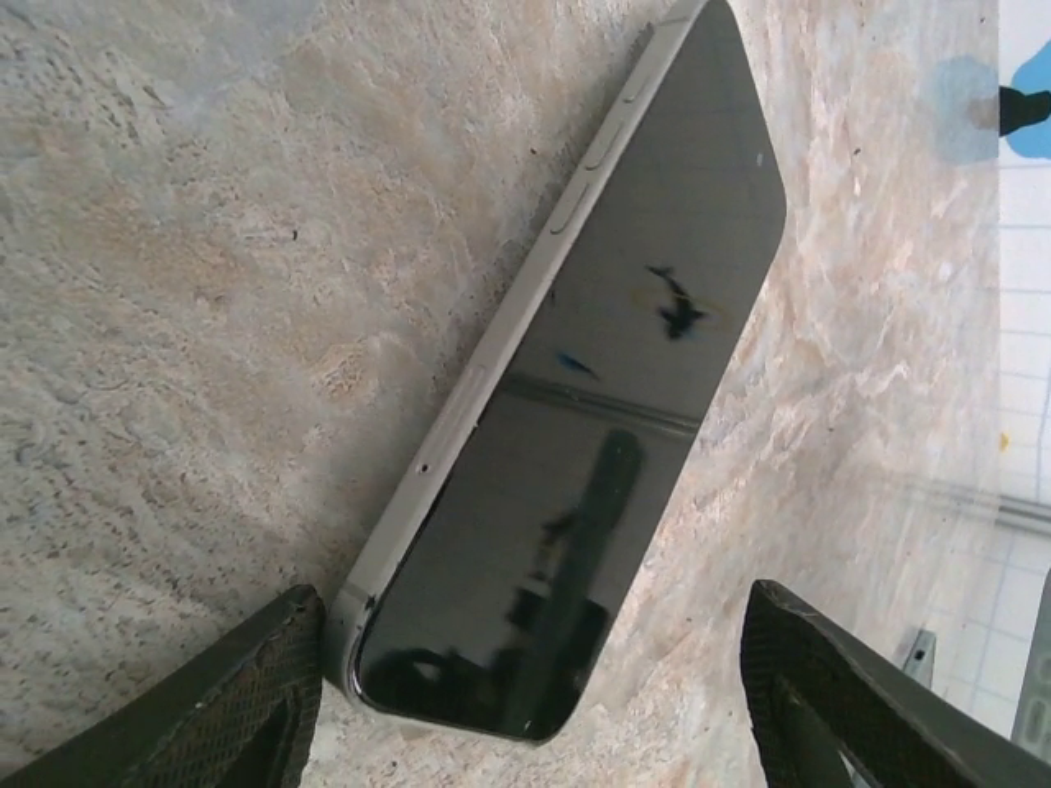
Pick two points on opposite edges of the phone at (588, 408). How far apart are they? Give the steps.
Real size ≈ 14.7 cm
Edge pixels: (417, 722), (758, 97)
Size in pixels = √((758 − 417)² + (722 − 97)²) = 712 px
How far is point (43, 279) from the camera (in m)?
0.067
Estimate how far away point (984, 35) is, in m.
0.338
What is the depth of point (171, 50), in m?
0.071
